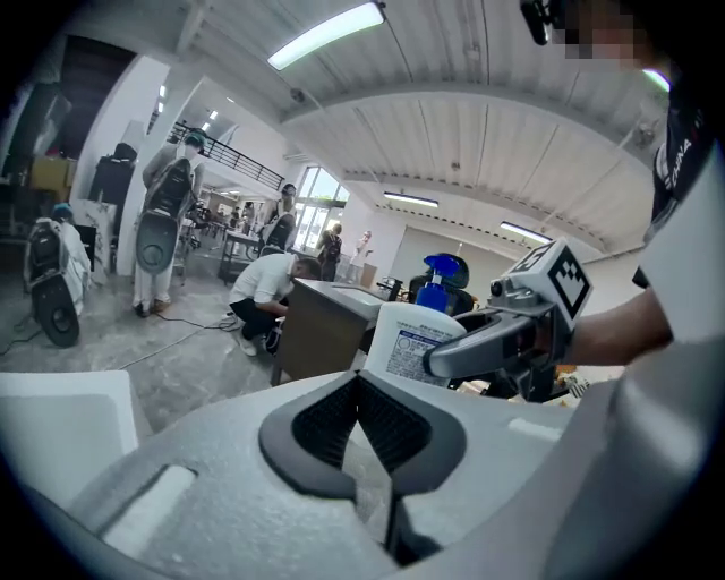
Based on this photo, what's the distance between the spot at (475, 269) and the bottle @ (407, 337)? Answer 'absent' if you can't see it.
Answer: Approx. 5.18 metres.
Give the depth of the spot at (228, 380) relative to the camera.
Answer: Approx. 0.87 metres.
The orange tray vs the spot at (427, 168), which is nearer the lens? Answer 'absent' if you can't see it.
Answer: absent
